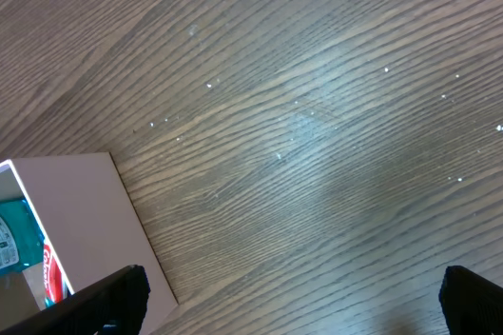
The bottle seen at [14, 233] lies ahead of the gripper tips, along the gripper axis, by 7.6 in.
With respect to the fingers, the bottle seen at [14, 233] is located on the left.
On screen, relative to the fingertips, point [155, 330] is lower.
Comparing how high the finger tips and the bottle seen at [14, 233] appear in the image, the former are lower.
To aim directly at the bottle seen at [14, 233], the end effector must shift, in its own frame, down.
